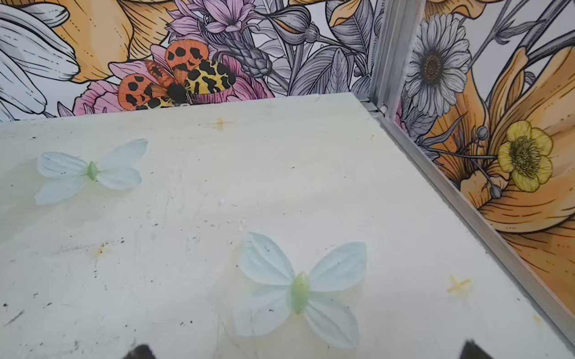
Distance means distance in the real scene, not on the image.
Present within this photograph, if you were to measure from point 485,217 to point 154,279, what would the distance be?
1.121 feet

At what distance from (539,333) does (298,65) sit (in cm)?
38.6

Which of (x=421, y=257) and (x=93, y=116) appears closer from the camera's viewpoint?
(x=421, y=257)

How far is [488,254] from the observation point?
0.249 metres

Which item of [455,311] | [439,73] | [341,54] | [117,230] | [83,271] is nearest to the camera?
[455,311]

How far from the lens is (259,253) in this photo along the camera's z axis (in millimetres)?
250

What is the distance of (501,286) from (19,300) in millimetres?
352

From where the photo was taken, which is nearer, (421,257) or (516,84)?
(421,257)

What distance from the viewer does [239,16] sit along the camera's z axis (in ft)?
1.280

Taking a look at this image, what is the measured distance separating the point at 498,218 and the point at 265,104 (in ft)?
1.018

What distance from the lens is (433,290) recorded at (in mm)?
225

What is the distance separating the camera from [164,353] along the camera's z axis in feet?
0.637

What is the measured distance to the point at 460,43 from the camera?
0.342 m

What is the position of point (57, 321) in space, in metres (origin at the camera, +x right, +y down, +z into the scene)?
(-0.151, 0.088, 0.210)

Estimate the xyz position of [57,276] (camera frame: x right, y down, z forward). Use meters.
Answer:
(-0.169, 0.067, 0.234)

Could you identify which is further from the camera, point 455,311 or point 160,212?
point 160,212

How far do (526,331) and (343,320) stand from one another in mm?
129

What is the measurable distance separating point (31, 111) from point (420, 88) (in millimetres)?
505

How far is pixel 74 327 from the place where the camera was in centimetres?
20.6

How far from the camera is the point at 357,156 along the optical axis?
345 millimetres

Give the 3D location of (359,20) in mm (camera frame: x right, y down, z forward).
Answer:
(103, -209, 428)

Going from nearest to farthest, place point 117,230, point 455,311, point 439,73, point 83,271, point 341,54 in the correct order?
point 455,311
point 83,271
point 117,230
point 439,73
point 341,54

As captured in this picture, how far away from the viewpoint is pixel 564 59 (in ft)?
0.787
